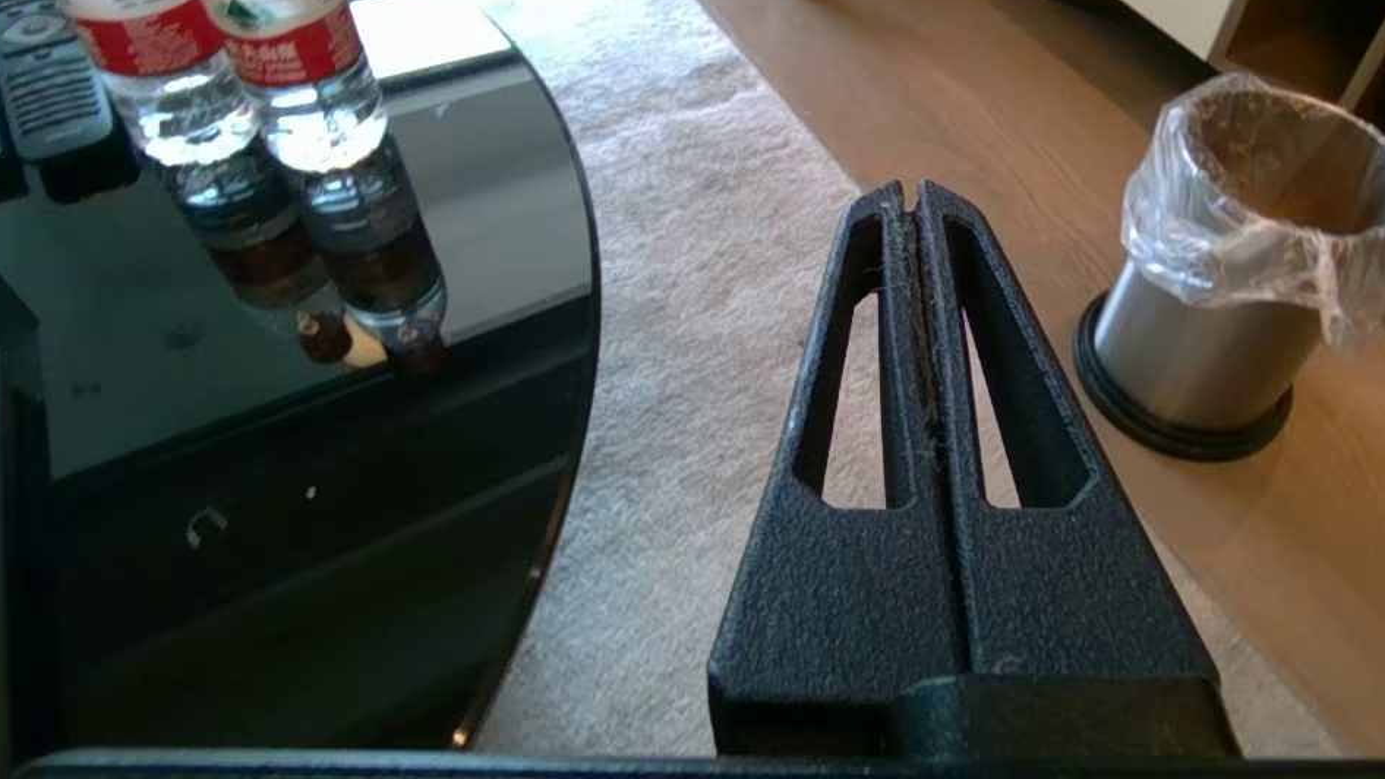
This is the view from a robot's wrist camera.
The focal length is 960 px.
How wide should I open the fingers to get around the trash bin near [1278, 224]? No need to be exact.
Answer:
0.21m.
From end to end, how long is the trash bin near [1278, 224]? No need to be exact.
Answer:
0.37m.
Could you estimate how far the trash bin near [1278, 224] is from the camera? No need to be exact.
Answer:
0.75m.
